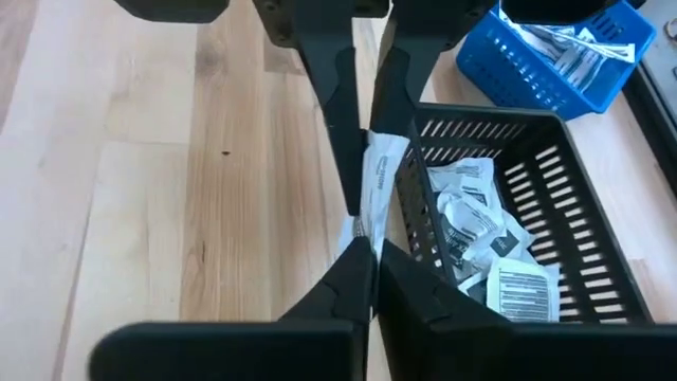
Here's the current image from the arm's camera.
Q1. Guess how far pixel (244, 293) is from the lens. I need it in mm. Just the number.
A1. 171

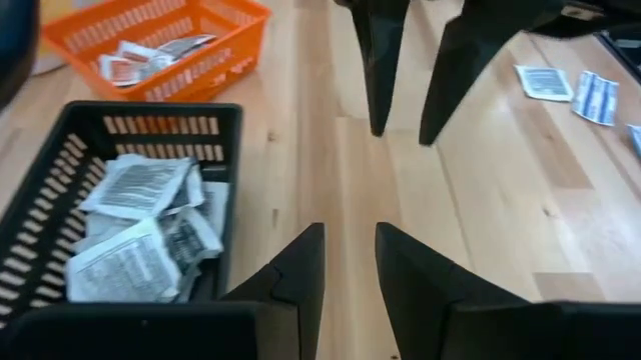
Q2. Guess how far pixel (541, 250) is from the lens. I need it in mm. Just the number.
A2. 243

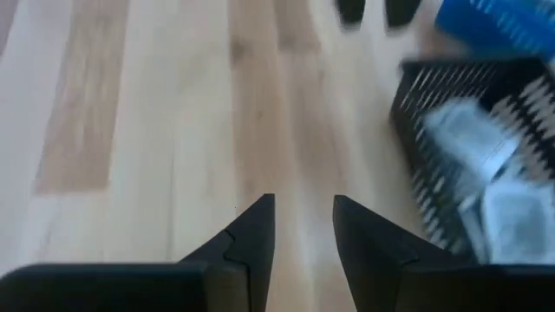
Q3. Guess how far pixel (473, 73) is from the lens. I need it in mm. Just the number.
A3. 200

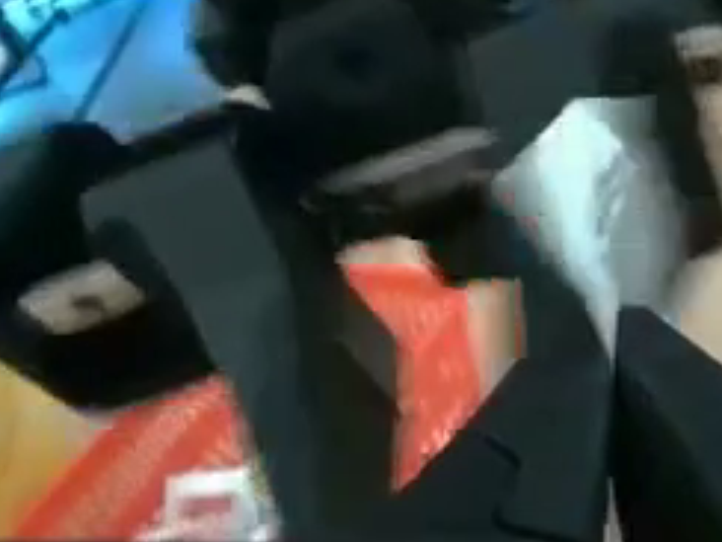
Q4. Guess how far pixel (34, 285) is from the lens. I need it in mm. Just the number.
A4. 172

